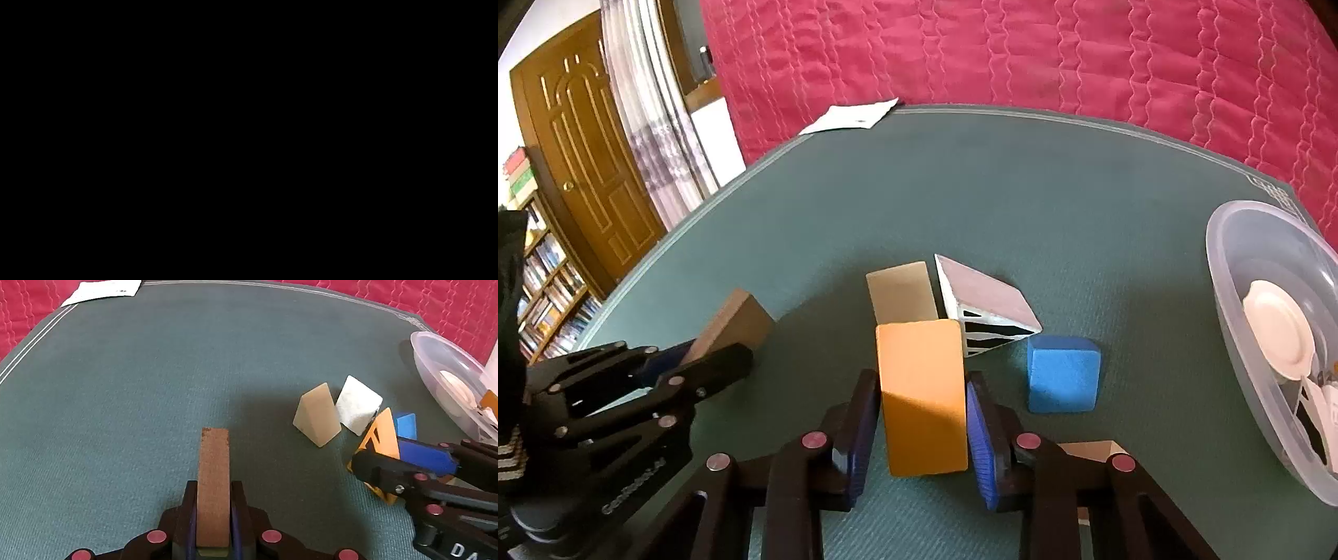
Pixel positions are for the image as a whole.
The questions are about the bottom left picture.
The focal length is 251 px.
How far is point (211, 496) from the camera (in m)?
0.101
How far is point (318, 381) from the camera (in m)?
0.215
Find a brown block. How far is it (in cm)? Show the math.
Location: (213, 474)
Edges: (197, 492), (230, 492)
Apparent size = 230 - 197 = 33 px
Physical size ~ 1.4 cm
Distance from the camera = focal length * physical size / apparent size = 251 * 1.4 / 33 = 10.6 cm
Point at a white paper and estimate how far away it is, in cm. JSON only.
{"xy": [106, 289], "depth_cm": 38.0}
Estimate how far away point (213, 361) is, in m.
0.229
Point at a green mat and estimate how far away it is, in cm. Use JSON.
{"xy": [133, 388], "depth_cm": 20.2}
